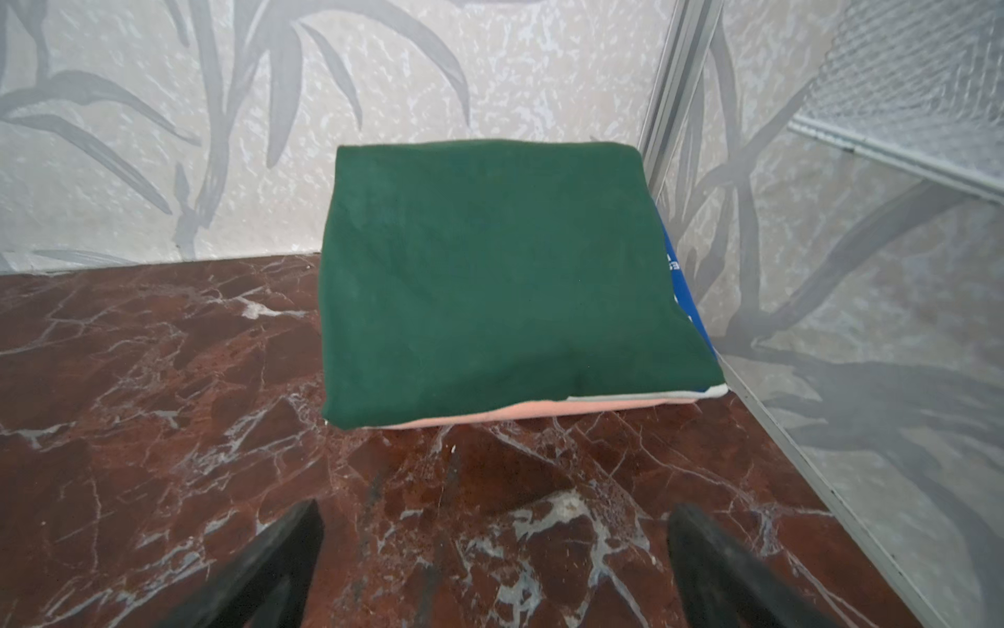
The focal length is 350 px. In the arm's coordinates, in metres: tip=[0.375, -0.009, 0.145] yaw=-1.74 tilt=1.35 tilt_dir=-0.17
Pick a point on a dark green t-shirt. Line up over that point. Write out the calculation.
Dark green t-shirt: pixel (490, 283)
Going straight down, the gripper lands: below the image
Gap right in the image ~ 0.004 m
Gap up in the image ~ 0.158 m
Image right, in the arm's axes = (cos(yaw), sin(yaw)) = (cos(-1.74), sin(-1.74)) = (-0.168, -0.986)
Image up, in the arm's axes = (-sin(yaw), cos(yaw)) = (0.986, -0.168)
Move = gap right * image right + gap up * image up = 0.004 * (-0.168, -0.986) + 0.158 * (0.986, -0.168) = (0.155, -0.030) m
Goal = tip + move = (0.375, -0.009) + (0.155, -0.030) = (0.530, -0.039) m
Length of the move = sqrt(0.155**2 + (-0.030)**2) = 0.158 m
Lined up before moving (within 0.02 m)? 0.158 >= 0.02, so no
